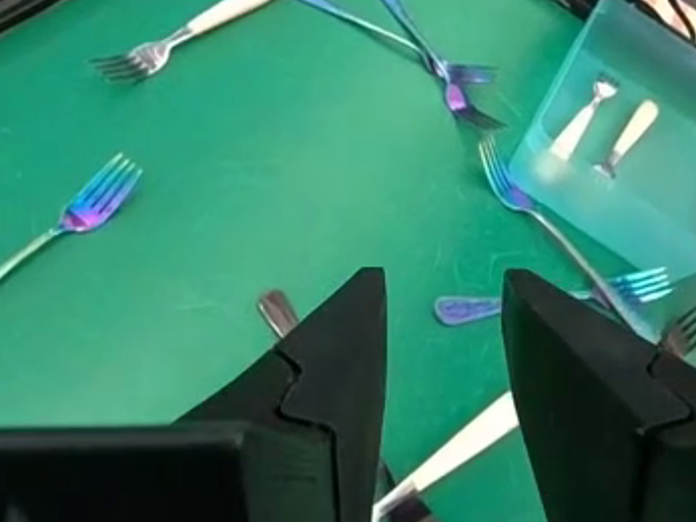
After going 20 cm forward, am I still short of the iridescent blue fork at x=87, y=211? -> yes
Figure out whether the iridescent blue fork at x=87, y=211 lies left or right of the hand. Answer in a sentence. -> For the iridescent blue fork at x=87, y=211, it's left.
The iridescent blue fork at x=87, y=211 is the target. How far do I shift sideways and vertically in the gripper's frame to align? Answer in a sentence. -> Move 19.3 cm to the left and 9.5 cm down.
